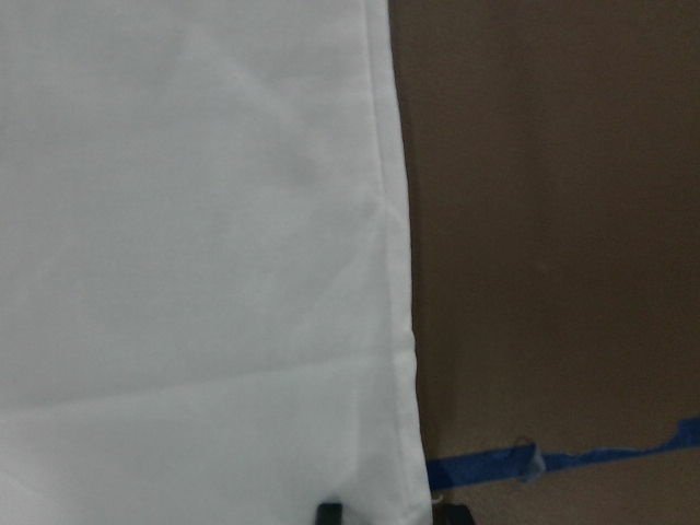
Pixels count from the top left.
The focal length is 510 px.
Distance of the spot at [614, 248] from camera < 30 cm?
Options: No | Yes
Yes
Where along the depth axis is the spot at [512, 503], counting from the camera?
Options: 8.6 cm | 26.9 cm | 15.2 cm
15.2 cm
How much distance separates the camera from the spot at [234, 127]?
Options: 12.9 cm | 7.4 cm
12.9 cm
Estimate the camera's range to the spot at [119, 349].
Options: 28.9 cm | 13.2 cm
13.2 cm
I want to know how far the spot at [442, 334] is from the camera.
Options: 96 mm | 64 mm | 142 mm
142 mm
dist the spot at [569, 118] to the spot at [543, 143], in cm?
1.0 cm
